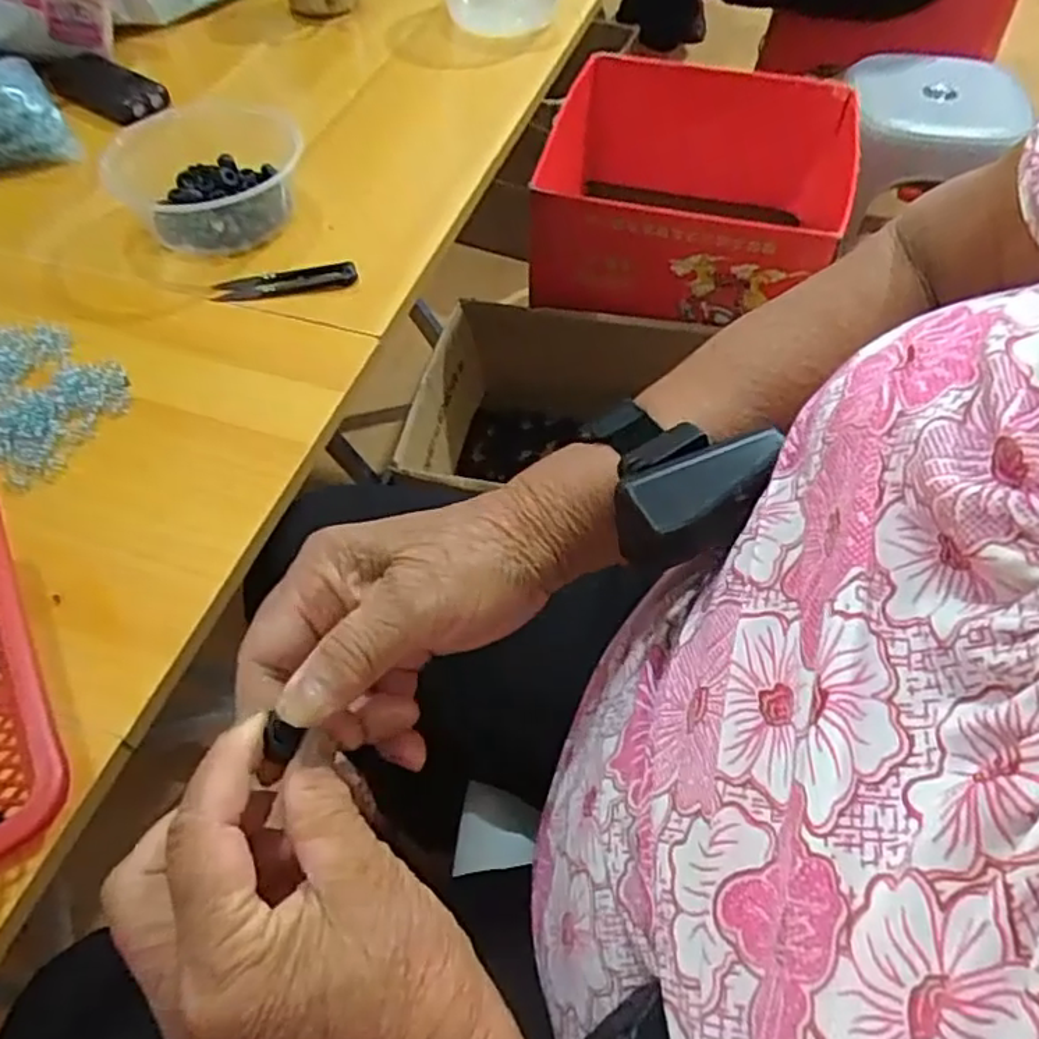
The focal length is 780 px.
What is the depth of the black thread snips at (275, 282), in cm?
56.3
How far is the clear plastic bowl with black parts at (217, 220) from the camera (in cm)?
58.6
